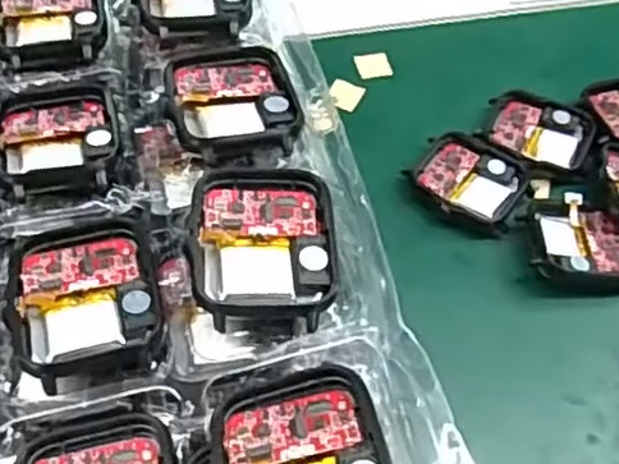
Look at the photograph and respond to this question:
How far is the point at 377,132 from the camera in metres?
0.345

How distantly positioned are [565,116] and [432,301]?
10.9 centimetres

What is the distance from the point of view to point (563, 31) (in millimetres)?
389

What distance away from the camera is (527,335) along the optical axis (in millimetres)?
297

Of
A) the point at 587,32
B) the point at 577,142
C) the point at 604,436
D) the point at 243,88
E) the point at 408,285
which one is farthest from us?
the point at 587,32

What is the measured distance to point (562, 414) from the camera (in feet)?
0.918

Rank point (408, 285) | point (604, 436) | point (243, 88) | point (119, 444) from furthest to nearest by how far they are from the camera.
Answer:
point (408, 285)
point (604, 436)
point (243, 88)
point (119, 444)

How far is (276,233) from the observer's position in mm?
200

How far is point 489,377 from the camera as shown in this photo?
28.8 cm

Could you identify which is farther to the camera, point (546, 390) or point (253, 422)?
point (546, 390)

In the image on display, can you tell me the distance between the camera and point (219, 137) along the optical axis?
0.215 m

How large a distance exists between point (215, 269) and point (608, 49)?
27.2 cm

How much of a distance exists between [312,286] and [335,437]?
0.040 metres

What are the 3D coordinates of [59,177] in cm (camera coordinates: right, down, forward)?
(-7.3, -1.6, 21.1)

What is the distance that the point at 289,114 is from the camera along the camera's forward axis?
22.1cm

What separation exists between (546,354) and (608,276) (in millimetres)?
39

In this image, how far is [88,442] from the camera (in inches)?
6.84

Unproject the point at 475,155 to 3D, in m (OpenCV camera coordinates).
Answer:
(0.070, -0.033, 0.330)

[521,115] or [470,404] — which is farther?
[521,115]

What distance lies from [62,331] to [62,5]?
0.126 meters

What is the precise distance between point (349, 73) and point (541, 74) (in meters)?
0.091

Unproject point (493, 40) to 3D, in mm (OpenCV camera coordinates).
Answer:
(90, -95, 383)

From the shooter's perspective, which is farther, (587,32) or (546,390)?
(587,32)
